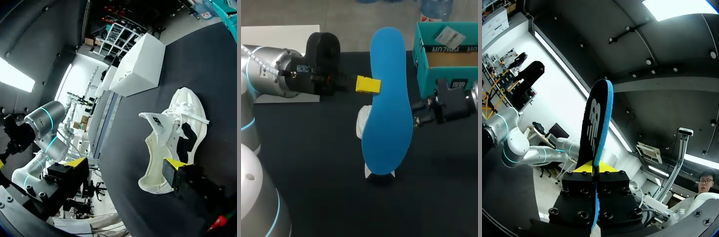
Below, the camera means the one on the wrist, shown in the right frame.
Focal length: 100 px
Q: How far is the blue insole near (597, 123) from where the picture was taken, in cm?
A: 10.9 cm.
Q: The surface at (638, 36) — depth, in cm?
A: 152.4 cm.
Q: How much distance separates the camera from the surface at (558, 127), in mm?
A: 2915 mm.
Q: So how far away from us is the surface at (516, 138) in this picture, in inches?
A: 11.4 in.
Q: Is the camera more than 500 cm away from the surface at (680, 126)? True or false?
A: False.
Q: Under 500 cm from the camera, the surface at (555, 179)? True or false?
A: True.
